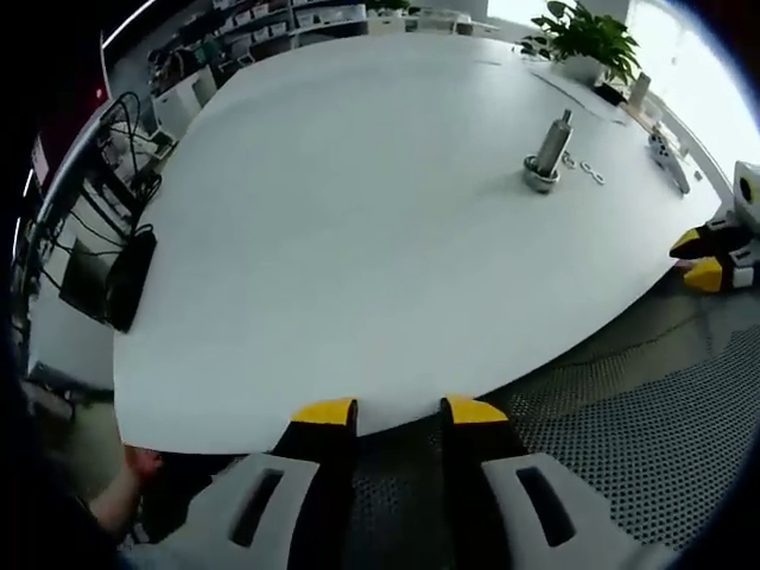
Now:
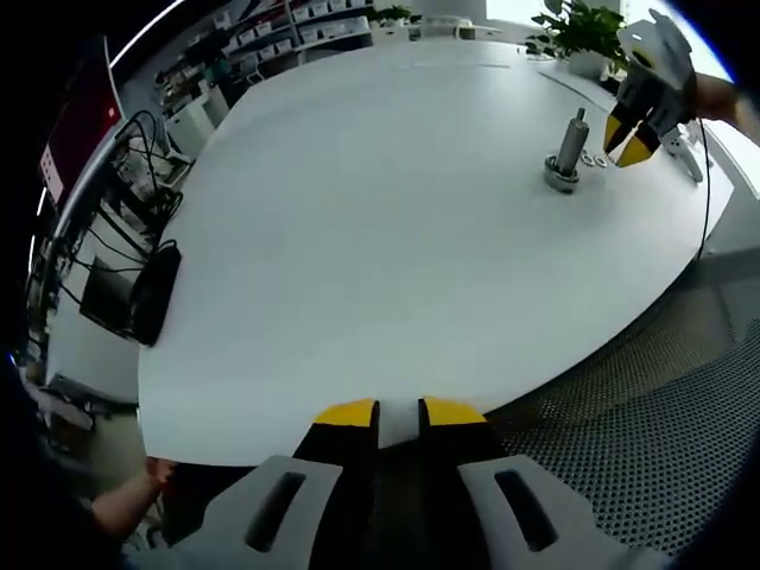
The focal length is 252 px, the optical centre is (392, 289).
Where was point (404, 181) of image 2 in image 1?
[385, 173]
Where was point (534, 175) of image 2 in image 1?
[513, 175]
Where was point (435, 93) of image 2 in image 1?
[423, 87]
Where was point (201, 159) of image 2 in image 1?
[183, 142]
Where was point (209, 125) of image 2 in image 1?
[197, 105]
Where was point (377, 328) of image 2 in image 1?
[351, 319]
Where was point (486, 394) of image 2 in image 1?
[458, 388]
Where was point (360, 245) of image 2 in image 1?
[337, 235]
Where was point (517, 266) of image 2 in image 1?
[492, 263]
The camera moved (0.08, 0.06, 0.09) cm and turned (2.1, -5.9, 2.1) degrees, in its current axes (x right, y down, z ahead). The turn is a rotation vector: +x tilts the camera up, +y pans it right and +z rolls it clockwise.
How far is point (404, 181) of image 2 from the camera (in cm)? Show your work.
Same point in image 1: (385, 173)
Lens distortion: too large to triangulate
Depth by eye ≈ 20.1 cm
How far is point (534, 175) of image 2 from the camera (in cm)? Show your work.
Same point in image 1: (513, 175)
Lens distortion: too large to triangulate
Depth by eye ≈ 19.0 cm
